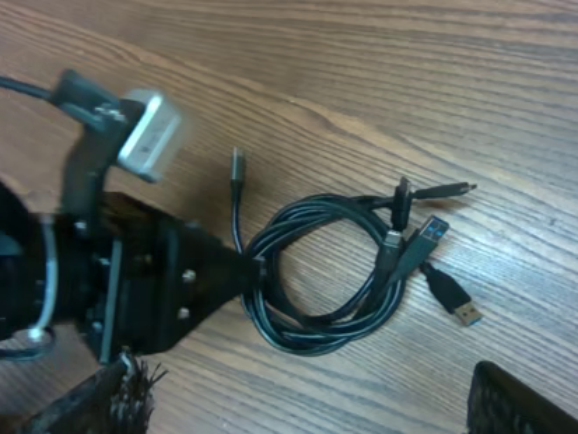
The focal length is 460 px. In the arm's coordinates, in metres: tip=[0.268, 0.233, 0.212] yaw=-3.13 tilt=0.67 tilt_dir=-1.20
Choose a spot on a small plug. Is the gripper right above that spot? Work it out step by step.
Small plug: pixel (445, 287)
Spot straight below the gripper: (404, 328)
Gap right in the image ~ 0.028 m
Gap up in the image ~ 0.027 m
Image right, in the arm's axes = (cos(yaw), sin(yaw)) = (cos(-3.13), sin(-3.13)) = (-1.000, -0.012)
Image up, in the arm's axes = (-sin(yaw), cos(yaw)) = (0.012, -1.000)
Move = gap right * image right + gap up * image up = 0.028 * (-1.000, -0.012) + 0.027 * (0.012, -1.000) = (-0.028, -0.027) m
New position = tip + move = (0.268, 0.233) + (-0.028, -0.027) = (0.240, 0.206) m
Length of the move = sqrt((-0.028)**2 + (-0.027)**2) = 0.039 m
Lined up (within 0.02 m)? 0.039 >= 0.02, so no
